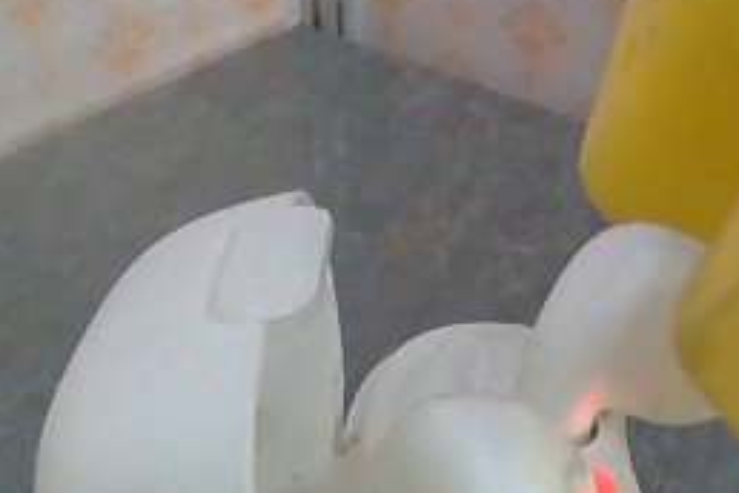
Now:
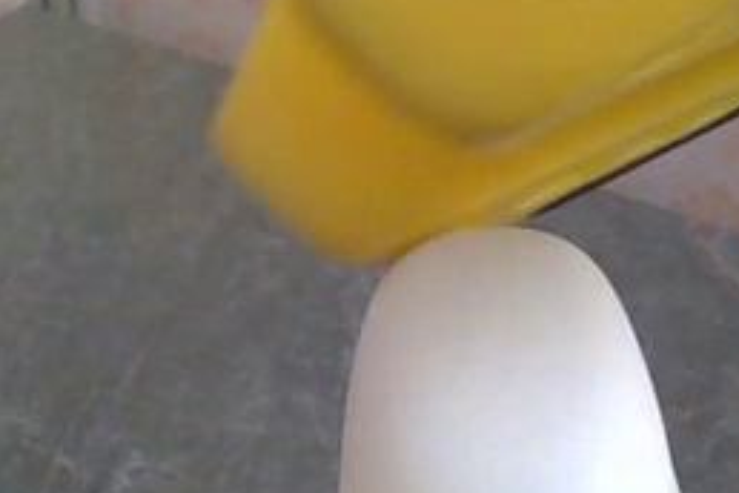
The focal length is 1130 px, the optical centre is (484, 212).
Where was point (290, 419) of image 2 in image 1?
hidden
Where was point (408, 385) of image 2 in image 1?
moved
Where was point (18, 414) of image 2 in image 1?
hidden
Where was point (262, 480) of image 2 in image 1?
hidden
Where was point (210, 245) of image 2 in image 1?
[460, 247]
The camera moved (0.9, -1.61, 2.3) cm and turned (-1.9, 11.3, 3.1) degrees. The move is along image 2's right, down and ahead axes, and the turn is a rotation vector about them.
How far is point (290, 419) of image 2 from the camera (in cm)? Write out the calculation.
Match in image 1: hidden, so can't triangulate
Estimated depth ≈ 54.2 cm
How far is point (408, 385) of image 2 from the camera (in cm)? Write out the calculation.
Match in image 1: it moved, so can't triangulate
Estimated depth ≈ 6.7 cm
